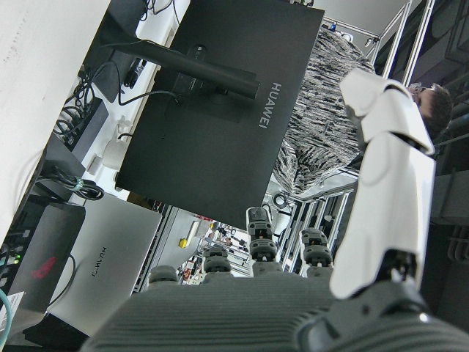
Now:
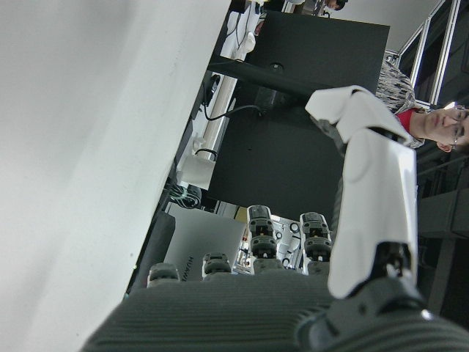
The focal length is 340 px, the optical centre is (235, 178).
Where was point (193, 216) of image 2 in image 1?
[108, 207]
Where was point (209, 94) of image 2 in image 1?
[131, 75]
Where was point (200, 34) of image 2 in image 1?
[61, 12]
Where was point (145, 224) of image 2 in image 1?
[4, 222]
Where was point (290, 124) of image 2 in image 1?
[207, 113]
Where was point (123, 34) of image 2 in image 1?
out of view
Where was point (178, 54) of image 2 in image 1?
[17, 37]
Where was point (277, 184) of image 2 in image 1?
[188, 177]
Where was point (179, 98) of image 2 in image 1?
[37, 86]
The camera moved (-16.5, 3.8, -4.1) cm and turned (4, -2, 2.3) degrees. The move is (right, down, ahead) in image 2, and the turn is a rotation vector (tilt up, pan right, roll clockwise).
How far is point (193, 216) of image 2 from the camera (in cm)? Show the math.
In image 1: (108, 207)
Lens distortion: small
Corrected for the turn = (108, 207) rotated by (-4, 2, -2.3) degrees = (122, 235)
Disparity in x = 122 - 193 = -71 px
Pixels from centre = 122 - 235 = -113 px
Depth = (focal length · move right - pixels from centre · move ahead) / disparity = (340 · (-16.5) - (-113) · (-4.1)) / (-71) = (-5610 - 463.3) / (-71) = -6073.3 / (-71) = 85.5 cm
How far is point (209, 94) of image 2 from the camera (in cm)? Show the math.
In image 1: (131, 75)
Lens distortion: small
Corrected for the turn = (131, 75) rotated by (-4, 2, -2.3) degrees = (142, 105)
Disparity in x = 142 - 209 = -67 px
Pixels from centre = 142 - 235 = -93 px
Depth = (focal length · move right - pixels from centre · move ahead) / disparity = (340 · (-16.5) - (-93) · (-4.1)) / (-67) = (-5610 - 381.3) / (-67) = -5991.3 / (-67) = 89.4 cm
